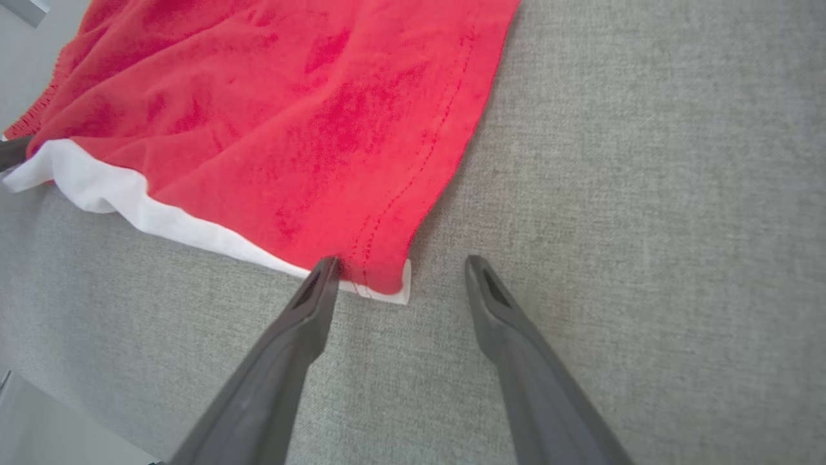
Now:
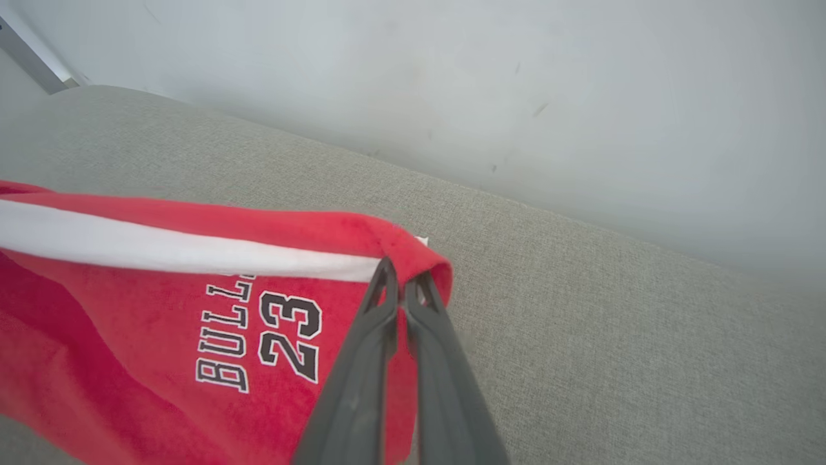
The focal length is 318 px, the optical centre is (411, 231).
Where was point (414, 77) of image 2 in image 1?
out of view
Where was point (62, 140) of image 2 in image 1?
out of view
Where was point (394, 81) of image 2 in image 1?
out of view
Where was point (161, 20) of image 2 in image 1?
out of view
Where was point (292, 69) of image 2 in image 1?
out of view
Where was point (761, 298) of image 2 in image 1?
out of view
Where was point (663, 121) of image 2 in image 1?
out of view
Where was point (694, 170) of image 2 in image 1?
out of view
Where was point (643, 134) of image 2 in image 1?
out of view
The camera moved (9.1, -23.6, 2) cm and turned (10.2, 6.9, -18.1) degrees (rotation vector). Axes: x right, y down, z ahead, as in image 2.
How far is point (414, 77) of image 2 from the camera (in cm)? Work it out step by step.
In image 1: out of view, so can't triangulate
Depth ≈ 33.4 cm
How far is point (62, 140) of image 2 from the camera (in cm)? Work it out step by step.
In image 1: out of view, so can't triangulate
Depth ≈ 31.5 cm
